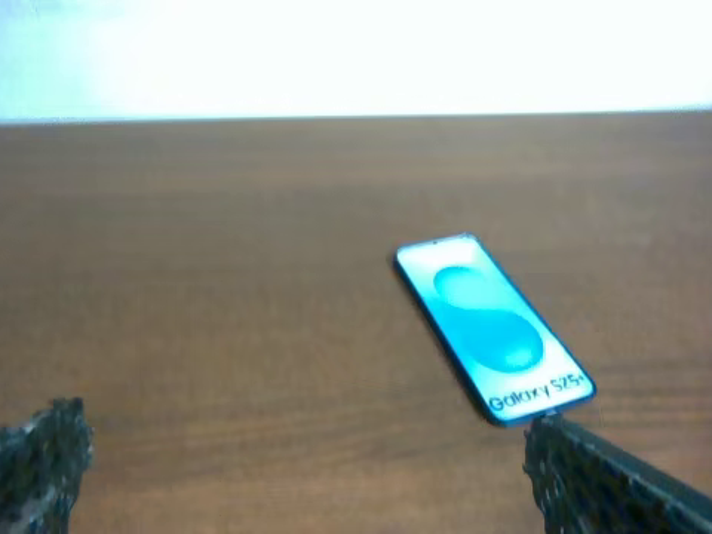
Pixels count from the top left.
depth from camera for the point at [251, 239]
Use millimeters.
407
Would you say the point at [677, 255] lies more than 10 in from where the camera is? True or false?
true
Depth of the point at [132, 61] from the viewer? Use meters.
0.497
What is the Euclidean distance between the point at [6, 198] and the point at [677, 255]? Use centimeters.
60.5
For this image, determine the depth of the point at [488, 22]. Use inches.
21.3
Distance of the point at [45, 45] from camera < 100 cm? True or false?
true
